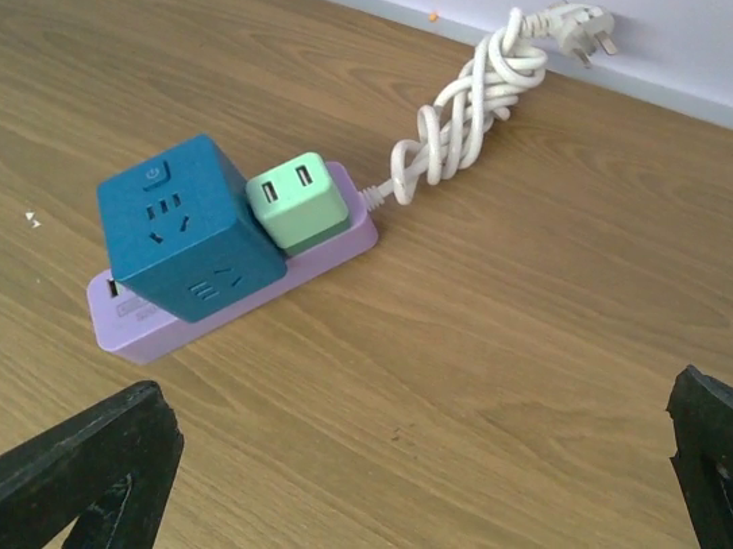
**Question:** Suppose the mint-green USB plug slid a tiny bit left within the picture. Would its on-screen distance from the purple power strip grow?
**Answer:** No

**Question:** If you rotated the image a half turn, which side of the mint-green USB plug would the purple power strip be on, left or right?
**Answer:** Right

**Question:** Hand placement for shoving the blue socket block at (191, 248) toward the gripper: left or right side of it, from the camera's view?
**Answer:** Left

